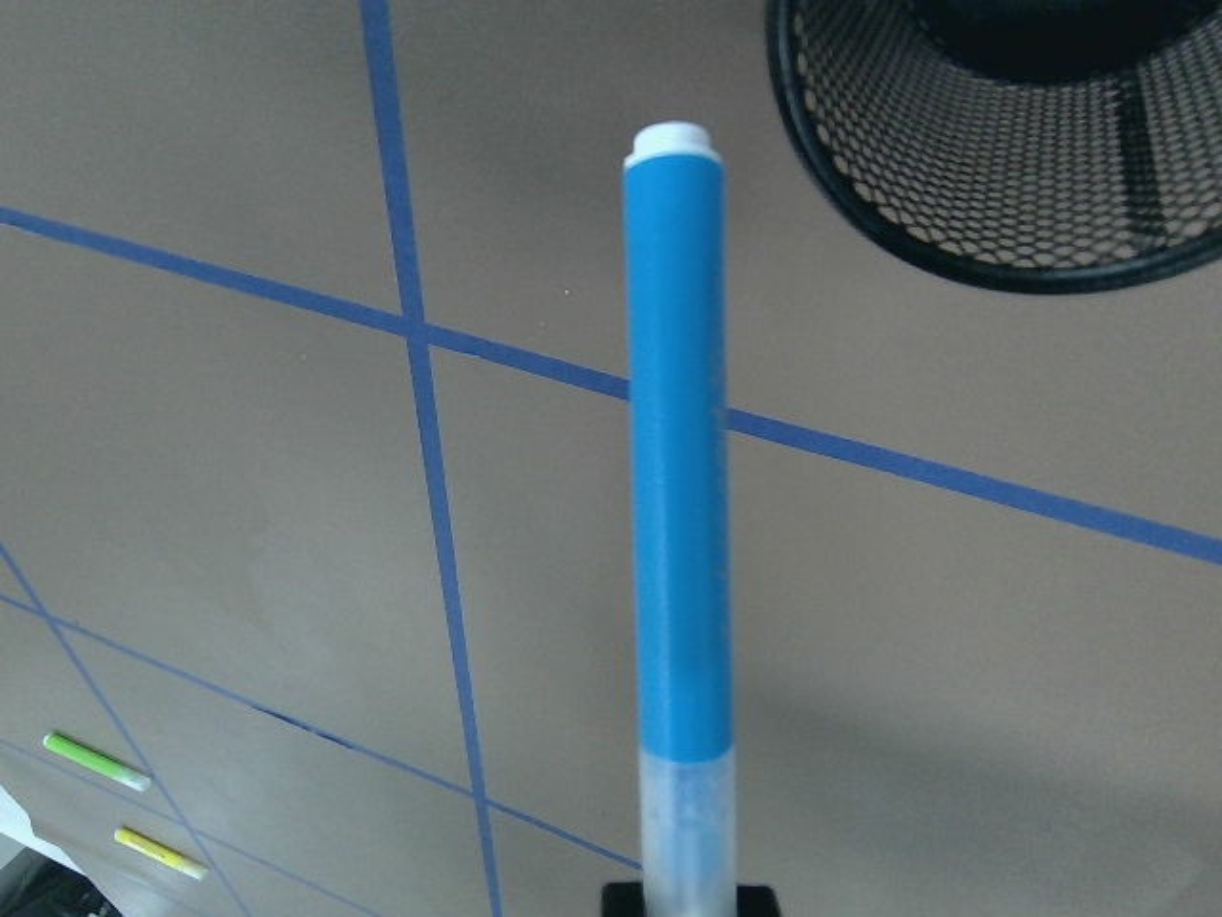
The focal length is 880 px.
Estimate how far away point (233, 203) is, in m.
0.348
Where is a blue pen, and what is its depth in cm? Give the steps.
Position in the image: (673, 170)
Opposite edges: (634, 520), (726, 519)
Span in pixels = sqrt((726 - 634)**2 + (520 - 519)**2) = 92 px
Actual span ~ 1.3 cm
Distance from the camera = focal length * actual span / span in pixels = 880 * 1.3 / 92 = 12.4 cm
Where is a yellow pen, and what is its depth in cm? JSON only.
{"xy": [125, 835], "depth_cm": 110.3}
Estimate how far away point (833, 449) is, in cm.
31.5
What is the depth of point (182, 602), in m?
0.607
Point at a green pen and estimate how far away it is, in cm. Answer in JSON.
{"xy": [58, 744], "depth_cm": 93.7}
